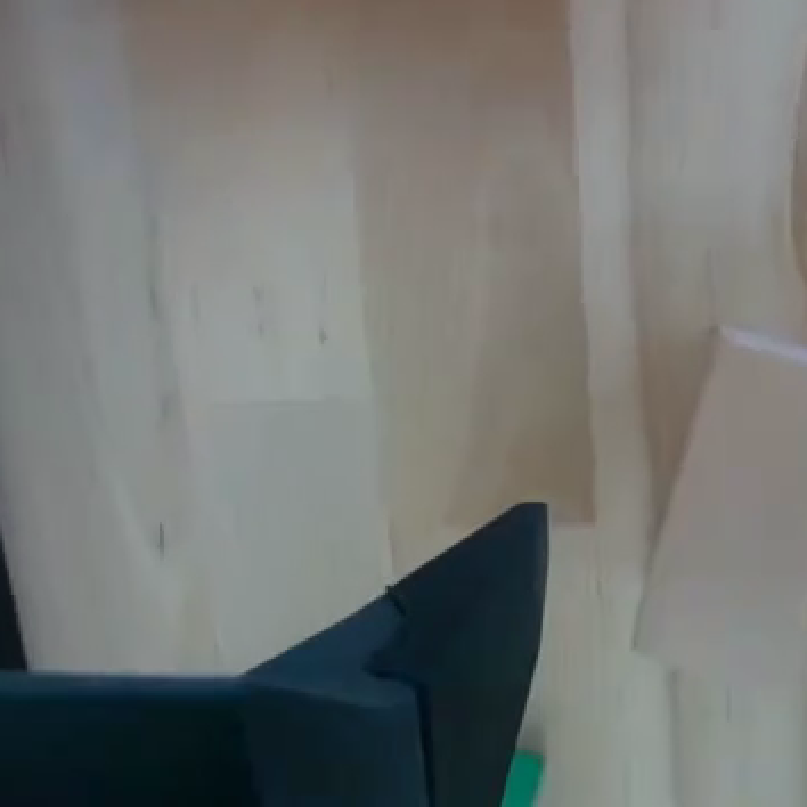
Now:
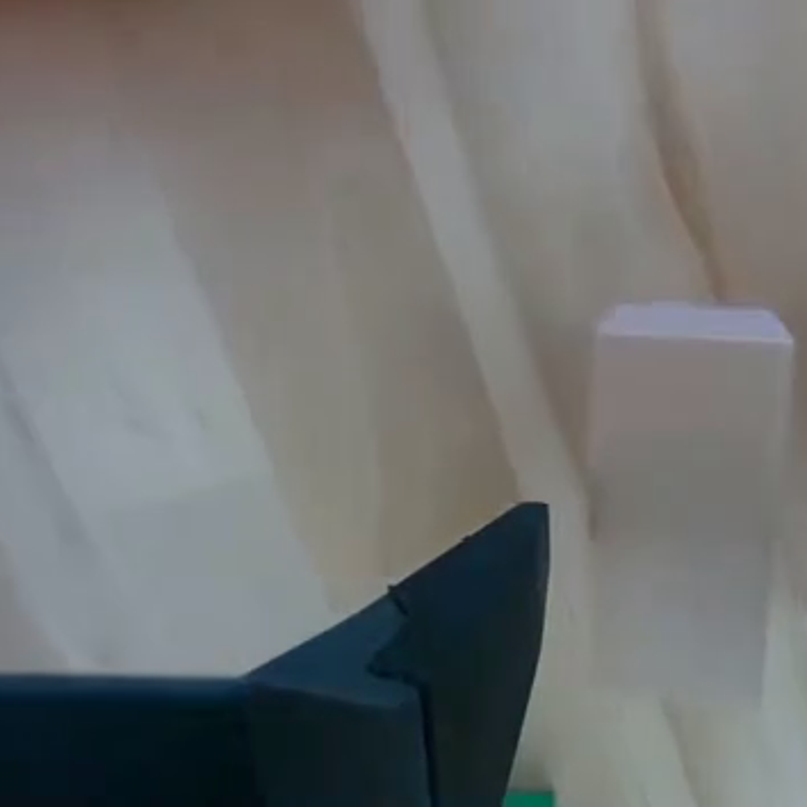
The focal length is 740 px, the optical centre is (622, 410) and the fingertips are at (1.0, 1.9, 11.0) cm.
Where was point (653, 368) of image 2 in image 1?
[764, 382]
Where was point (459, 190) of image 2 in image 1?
[612, 191]
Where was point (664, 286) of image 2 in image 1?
[766, 317]
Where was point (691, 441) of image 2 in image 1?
[782, 452]
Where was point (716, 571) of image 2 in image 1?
[775, 570]
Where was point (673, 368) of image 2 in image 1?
[781, 385]
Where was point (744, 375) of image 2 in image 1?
out of view
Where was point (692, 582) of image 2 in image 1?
[751, 575]
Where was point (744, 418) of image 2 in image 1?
out of view
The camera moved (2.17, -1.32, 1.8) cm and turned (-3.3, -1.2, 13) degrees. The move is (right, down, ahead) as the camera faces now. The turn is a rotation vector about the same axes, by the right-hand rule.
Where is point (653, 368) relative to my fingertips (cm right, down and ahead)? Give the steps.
In image 1: (764, 382)
Lens distortion: small
With the camera's turn undone = (764, 382) rotated by (3.3, 1.2, -13) degrees = (766, 306)
Parallax in x = 766 - 653 = 113 px
Pixels from centre = 766 - 622 = 144 px
Depth = (focal length * move right - pixels from centre * move ahead) / parallax = (740 * 2.17 - 144 * 1.8) / 113 = (1605.8 - 259.2) / 113 = 1346.6 / 113 = 11.9 cm
Right of the camera = (x - centre x) * depth / focal length = (653 - 622) * 11.9 / 740 = 0.5 cm
Down from the camera = (y - centre y) * depth / focal length = (368 - 410) * 11.9 / 740 = -0.7 cm
From the fingertips = (right, down, depth) - fingertips = (0.5, -0.7, 11.9) - (1.0, 1.9, 11.0) = (-0.5, -2.6, 0.9) cm
Between the fingers? no
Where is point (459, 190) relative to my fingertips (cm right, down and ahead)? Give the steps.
In image 1: (612, 191)
Lens distortion: small
With the camera's turn undone = (612, 191) rotated by (3.3, 1.2, -13) degrees = (573, 151)
Parallax in x = 573 - 459 = 114 px
Pixels from centre = 573 - 622 = -49 px
Depth = (focal length * move right - pixels from centre * move ahead) / parallax = (740 * 2.17 - (-49) * 1.8) / 114 = (1605.8 - (-88.2)) / 114 = 1694 / 114 = 14.9 cm
Right of the camera = (x - centre x) * depth / focal length = (459 - 622) * 14.9 / 740 = -3.3 cm
Down from the camera = (y - centre y) * depth / focal length = (190 - 410) * 14.9 / 740 = -4.4 cm
From the fingertips = (right, down, depth) - fingertips = (-3.3, -4.4, 14.9) - (1.0, 1.9, 11.0) = (-4.3, -6.3, 3.9) cm
Between the fingers? no
